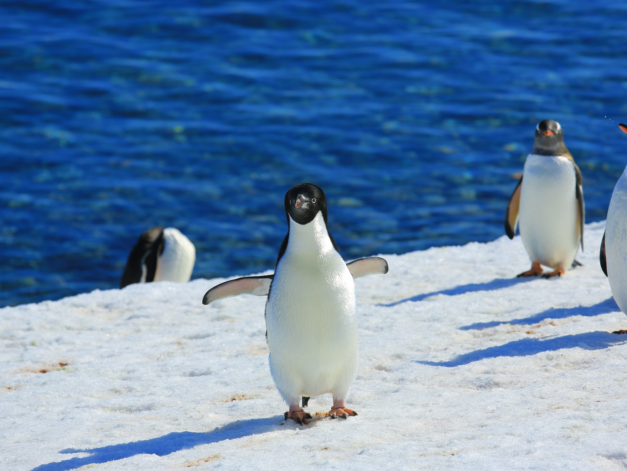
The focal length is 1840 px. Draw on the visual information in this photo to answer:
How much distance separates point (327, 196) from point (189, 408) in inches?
578

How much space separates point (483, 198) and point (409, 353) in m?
13.8

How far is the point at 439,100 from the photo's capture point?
3016 centimetres

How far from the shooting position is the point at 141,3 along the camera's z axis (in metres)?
36.8

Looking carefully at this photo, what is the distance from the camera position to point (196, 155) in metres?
27.0

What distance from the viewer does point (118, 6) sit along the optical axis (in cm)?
3660

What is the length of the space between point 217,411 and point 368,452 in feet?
6.63

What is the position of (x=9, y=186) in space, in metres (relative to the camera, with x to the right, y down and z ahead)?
(-4.17, -0.68, 25.18)

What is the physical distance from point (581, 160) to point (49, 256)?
26.8 ft

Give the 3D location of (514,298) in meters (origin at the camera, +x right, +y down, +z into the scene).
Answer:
(1.53, 0.48, 13.94)

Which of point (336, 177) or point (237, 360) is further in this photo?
point (336, 177)

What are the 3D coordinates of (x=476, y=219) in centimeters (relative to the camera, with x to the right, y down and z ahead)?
(213, -21, 2405)

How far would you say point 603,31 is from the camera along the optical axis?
115 ft

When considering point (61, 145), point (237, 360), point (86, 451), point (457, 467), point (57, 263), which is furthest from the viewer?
point (61, 145)

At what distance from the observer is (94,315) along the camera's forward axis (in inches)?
563

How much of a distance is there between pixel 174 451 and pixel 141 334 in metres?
4.85

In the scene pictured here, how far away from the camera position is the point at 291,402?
30.1 ft

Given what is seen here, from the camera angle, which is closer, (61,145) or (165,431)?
(165,431)

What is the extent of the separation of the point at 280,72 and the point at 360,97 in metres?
2.18

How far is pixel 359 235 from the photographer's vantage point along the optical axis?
23.4 m

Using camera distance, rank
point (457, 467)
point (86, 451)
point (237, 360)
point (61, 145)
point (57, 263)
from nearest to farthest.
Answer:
1. point (457, 467)
2. point (86, 451)
3. point (237, 360)
4. point (57, 263)
5. point (61, 145)

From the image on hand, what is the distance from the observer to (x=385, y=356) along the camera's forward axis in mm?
11329
